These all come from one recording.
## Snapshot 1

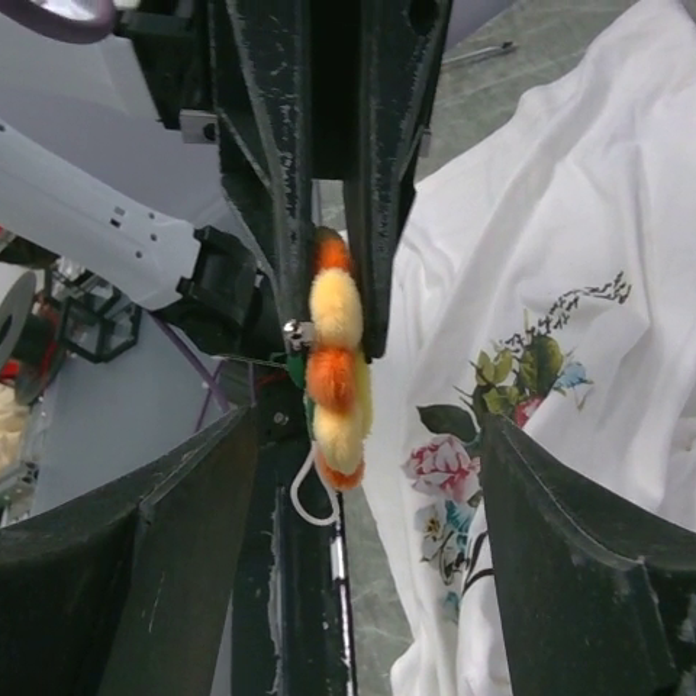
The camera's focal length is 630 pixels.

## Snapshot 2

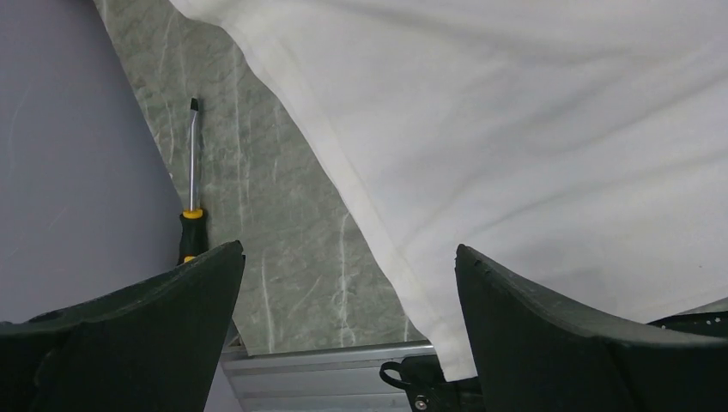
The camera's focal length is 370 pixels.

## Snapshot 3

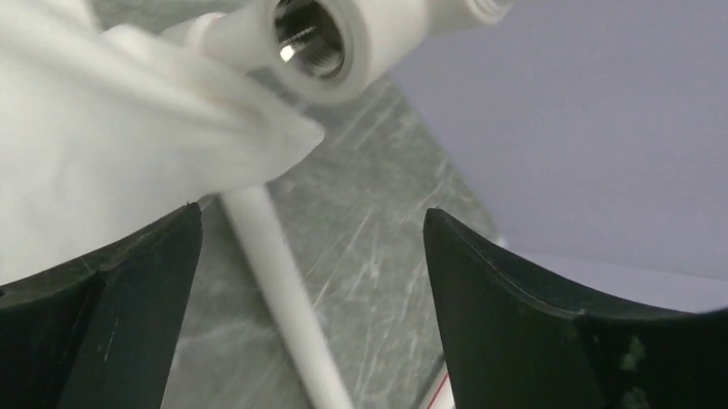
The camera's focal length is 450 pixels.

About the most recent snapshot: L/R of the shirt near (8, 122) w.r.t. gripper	Left.
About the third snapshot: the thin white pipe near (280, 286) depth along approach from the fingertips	3.2 cm.
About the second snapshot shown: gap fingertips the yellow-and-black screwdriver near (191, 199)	23.8 cm.
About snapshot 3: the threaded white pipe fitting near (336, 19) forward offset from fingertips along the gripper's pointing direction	1.0 cm.
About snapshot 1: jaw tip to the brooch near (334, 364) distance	2.1 cm.
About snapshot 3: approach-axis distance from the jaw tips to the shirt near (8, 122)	4.8 cm.
